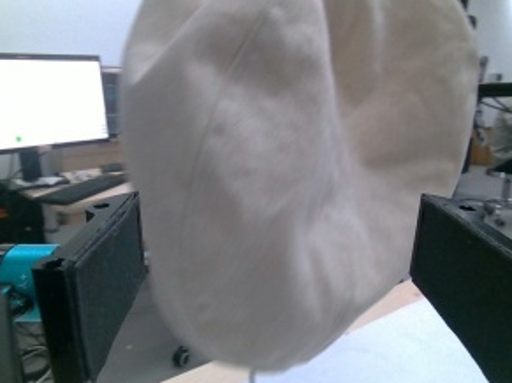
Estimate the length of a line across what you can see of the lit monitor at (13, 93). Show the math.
True span ≈ 36.6 cm
Edges: (13, 53), (13, 150)
Span in the image = 150 - 53 = 97 px
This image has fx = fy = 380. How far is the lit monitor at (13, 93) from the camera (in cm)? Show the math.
Depth = focal length × true span / span in the image = 380 × 36.6 / 97 = 143.4 cm
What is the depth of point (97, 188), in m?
1.480
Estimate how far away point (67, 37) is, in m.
2.667
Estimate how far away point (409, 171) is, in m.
0.208
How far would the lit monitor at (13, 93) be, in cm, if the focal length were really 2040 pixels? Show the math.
Depth = focal length × true span / span in the image = 2040 × 36.6 / 97 = 769.7 cm
